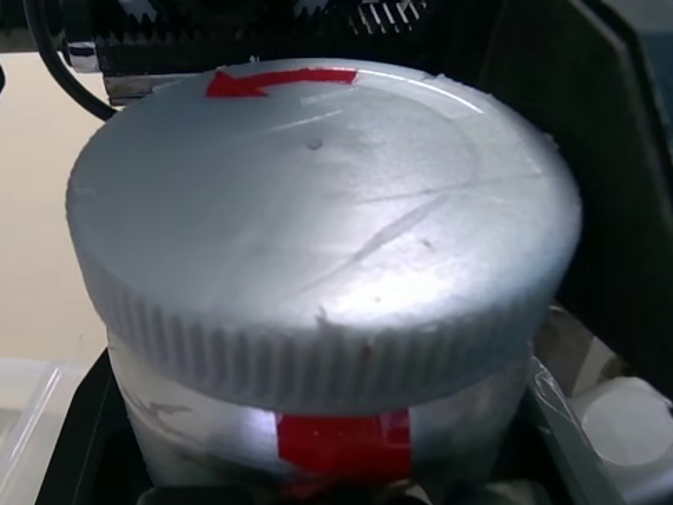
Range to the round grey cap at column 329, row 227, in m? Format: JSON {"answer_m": 0.057}
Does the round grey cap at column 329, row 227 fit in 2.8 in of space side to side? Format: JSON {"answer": true}
